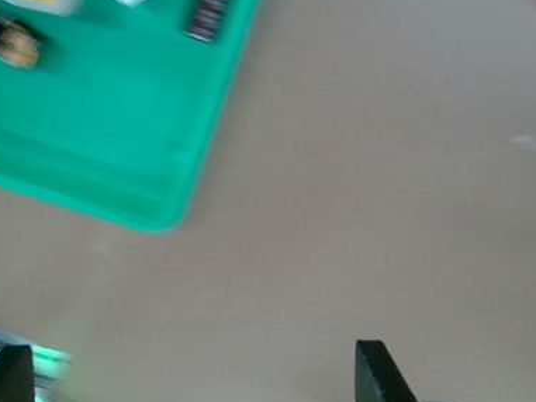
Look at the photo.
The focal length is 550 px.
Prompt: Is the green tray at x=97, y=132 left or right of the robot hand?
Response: left

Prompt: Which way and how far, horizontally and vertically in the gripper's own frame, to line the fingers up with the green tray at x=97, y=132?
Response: 12.6 cm to the left, 4.2 cm up

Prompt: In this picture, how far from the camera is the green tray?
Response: 55.0 cm

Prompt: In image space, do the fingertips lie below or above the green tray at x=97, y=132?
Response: below

